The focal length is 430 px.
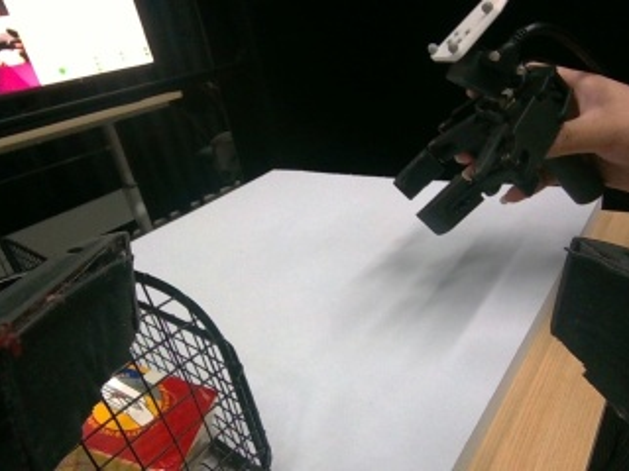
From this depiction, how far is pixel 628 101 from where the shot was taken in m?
0.285

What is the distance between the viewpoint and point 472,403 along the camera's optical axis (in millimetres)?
251

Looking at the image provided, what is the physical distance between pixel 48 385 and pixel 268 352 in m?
0.271

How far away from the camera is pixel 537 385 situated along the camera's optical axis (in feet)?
0.830

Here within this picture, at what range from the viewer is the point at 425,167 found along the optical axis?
0.368 meters

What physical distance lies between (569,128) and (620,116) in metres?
0.034

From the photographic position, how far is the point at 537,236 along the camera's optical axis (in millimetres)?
404

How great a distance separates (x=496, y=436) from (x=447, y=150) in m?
0.215

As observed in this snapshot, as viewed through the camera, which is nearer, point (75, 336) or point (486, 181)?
point (75, 336)

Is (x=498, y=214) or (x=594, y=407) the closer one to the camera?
(x=594, y=407)

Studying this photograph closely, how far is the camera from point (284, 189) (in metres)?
0.669

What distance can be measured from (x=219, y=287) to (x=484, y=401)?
0.879ft

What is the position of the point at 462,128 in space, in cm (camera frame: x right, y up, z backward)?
(11.6, 8.4, -33.6)

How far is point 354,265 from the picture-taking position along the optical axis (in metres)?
0.417

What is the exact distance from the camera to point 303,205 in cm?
59.0

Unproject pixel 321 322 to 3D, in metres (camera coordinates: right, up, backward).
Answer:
(0.005, -0.071, -0.346)

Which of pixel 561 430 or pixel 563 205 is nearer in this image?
pixel 561 430
